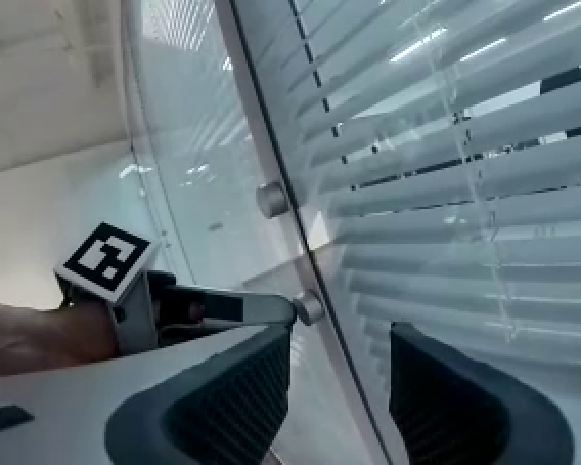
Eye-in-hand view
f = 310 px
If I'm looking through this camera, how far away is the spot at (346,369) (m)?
approx. 0.306 meters
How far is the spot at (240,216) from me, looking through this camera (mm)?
approx. 472 millimeters
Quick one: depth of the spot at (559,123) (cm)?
approx. 9.7 centimeters
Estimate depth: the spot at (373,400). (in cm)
approx. 30.4 centimeters
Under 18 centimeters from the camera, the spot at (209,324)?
no
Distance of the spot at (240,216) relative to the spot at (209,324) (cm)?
approx. 24.4 centimeters
